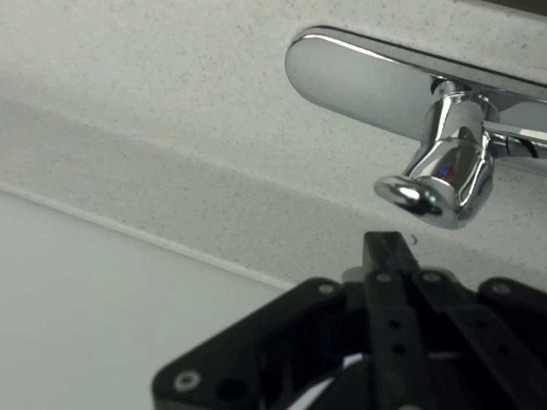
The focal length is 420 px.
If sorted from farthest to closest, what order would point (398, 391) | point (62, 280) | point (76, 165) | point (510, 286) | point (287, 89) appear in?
point (76, 165), point (62, 280), point (287, 89), point (510, 286), point (398, 391)

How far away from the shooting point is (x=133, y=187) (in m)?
0.403

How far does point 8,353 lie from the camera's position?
0.328 meters

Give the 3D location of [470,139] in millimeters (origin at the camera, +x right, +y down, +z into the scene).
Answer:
(113, -38, 233)

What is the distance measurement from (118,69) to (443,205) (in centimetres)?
30.7

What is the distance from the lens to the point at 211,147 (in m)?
0.413

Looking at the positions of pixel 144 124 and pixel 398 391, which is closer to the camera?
pixel 398 391

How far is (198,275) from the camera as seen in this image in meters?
0.367

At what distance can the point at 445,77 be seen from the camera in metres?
0.257

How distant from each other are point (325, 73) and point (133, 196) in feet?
0.699

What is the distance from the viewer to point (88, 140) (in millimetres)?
438

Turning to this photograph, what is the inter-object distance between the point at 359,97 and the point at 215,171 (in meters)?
0.178

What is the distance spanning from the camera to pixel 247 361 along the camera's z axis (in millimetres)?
93

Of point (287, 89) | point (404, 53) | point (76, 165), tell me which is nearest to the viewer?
point (404, 53)

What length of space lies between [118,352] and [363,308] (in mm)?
269

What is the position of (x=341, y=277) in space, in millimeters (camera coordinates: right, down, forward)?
(58, 62, 353)

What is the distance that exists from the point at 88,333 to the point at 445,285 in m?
0.302

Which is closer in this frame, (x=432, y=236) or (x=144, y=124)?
(x=432, y=236)

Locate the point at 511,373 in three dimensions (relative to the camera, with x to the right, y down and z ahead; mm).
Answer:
(46, 32, 77)

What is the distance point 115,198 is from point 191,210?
0.070m

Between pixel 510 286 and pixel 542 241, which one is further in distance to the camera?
pixel 542 241

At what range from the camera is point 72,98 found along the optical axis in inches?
17.31

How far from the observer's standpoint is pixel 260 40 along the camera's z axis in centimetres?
30.5
